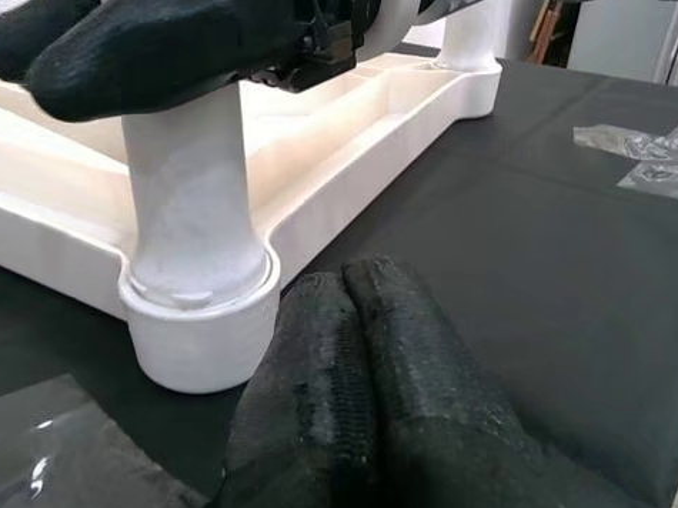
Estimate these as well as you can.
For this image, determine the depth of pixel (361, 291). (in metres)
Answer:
Around 0.081 m
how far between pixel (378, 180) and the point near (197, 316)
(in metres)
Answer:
Around 0.181 m
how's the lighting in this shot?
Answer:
bright, with the white parts a bit washed out at the left
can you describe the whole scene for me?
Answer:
a white plastic frame with upright round posts sits on a dark grey or black surface, with black gripper fingers at the bottom and more black fingers or a similar gripper at the top left. there are pieces of clear, shiny plastic or tape on the surface at the right and the lower left. a bit of the room shows at the top right, including something brown and a pale panel.
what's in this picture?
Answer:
a close-up of a white plastic frame with round posts standing in its corners, on a dark surface, with black gripper fingers in view.
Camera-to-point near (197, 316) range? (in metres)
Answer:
Around 0.189 m
